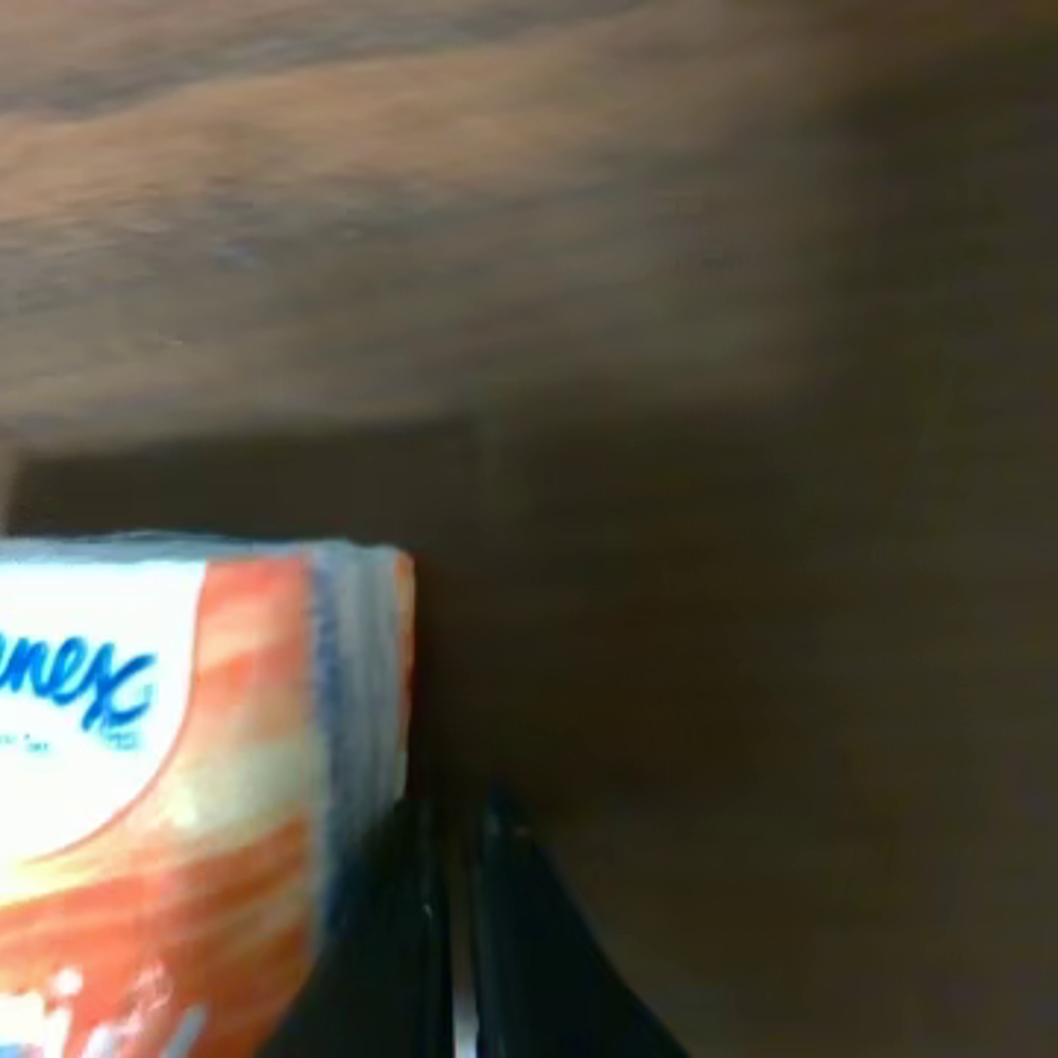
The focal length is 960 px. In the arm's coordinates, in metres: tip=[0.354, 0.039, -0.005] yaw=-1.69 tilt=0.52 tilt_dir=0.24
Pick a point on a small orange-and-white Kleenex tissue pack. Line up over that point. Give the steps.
Small orange-and-white Kleenex tissue pack: at (110, 706)
Going straight down, the gripper lands at: (445, 851)
Gap right in the image: about -0.020 m
Gap up in the image: about 0.020 m
Image right, in the arm's axes = (cos(yaw), sin(yaw)) = (cos(-1.69), sin(-1.69)) = (-0.119, -0.993)
Image up, in the arm's axes = (-sin(yaw), cos(yaw)) = (0.993, -0.119)
Move = gap right * image right + gap up * image up = -0.020 * (-0.119, -0.993) + 0.020 * (0.993, -0.119) = (0.022, 0.017) m
Goal = tip + move = (0.354, 0.039) + (0.022, 0.017) = (0.376, 0.056) m
Distance to move = sqrt(0.022^2 + 0.017^2) = 0.028 m
Lined up before the move (within 0.02 m)? 0.028 >= 0.02, so no
